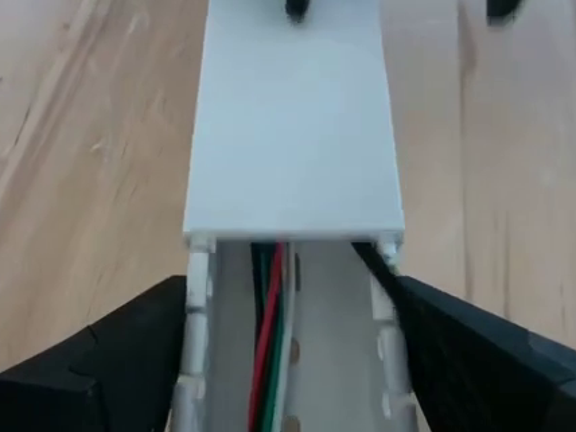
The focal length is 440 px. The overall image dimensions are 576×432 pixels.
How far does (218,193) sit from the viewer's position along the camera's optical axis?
0.327ft

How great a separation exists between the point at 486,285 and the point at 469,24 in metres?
0.114

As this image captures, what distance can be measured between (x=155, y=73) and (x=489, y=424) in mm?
173

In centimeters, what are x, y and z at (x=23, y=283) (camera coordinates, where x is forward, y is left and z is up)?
(14.3, 9.3, -2.4)

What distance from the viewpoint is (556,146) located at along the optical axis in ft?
0.545

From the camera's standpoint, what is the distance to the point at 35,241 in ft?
0.492

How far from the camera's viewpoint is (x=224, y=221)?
9.7 cm

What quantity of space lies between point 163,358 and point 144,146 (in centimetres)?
10.9

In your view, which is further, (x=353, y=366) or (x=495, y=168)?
(x=495, y=168)

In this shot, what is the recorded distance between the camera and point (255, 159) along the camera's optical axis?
0.339 feet

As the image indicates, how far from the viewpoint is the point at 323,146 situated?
106 mm

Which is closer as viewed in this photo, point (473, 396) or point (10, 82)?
point (473, 396)

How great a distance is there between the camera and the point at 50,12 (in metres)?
0.202

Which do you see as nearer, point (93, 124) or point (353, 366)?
point (353, 366)

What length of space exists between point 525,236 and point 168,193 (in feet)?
0.401

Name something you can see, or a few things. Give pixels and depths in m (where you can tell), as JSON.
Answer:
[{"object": "cables", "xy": [269, 326]}, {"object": "white cover", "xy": [292, 121], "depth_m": 0.108}]

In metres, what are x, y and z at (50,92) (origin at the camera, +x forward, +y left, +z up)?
(0.180, 0.104, 0.054)

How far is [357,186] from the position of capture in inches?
3.98
